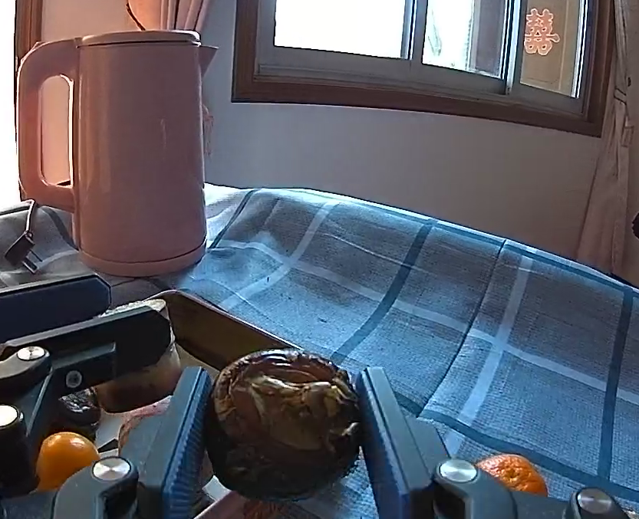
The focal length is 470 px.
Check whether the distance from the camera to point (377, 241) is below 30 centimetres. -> no
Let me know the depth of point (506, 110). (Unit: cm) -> 164.1 centimetres
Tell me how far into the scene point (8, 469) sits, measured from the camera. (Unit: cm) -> 7.1 centimetres
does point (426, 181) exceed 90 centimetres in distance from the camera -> yes
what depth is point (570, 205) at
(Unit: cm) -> 207.9 centimetres
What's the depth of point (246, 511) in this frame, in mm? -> 179 millimetres
